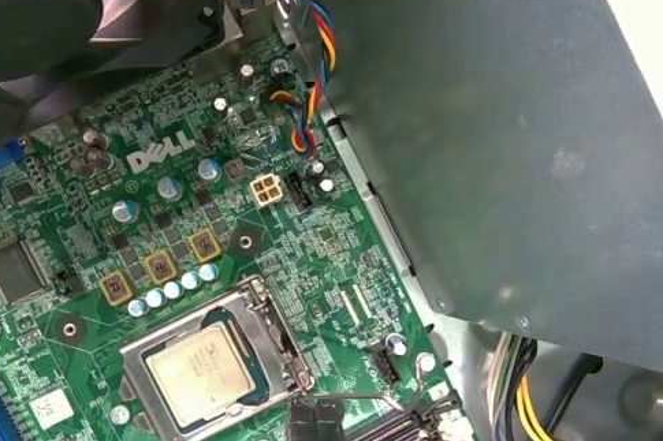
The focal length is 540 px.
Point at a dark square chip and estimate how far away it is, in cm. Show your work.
Location: (12, 269)
Opposite edges: (2, 246), (25, 296)
Span in the image = sqrt((25 - 2)^2 + (296 - 246)^2) = 55 px
Physical span: about 2.1 cm
Depth = focal length * physical span / span in the image = 540 * 2.1 / 55 = 20.6 cm
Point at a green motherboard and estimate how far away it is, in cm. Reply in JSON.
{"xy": [37, 255], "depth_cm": 20.6}
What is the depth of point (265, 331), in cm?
21.2
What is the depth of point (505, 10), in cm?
10.1
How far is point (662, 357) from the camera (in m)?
0.10
